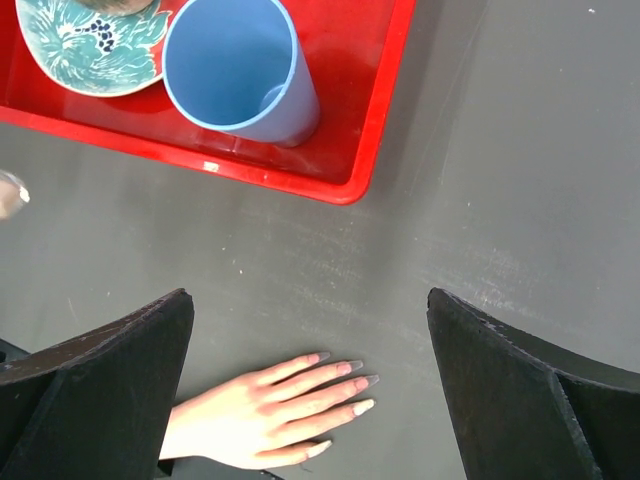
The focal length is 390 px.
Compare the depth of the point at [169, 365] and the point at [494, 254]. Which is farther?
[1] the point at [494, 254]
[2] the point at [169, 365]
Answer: [1] the point at [494, 254]
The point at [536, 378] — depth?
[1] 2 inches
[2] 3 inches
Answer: [2] 3 inches
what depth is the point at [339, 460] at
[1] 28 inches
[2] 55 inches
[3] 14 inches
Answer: [3] 14 inches
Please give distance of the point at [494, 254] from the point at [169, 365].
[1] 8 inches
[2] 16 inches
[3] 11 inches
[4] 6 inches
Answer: [3] 11 inches
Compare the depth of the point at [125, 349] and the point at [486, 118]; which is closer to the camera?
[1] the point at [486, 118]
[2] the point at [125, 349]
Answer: [2] the point at [125, 349]
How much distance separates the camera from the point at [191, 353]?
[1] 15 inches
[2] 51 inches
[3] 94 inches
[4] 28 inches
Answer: [1] 15 inches
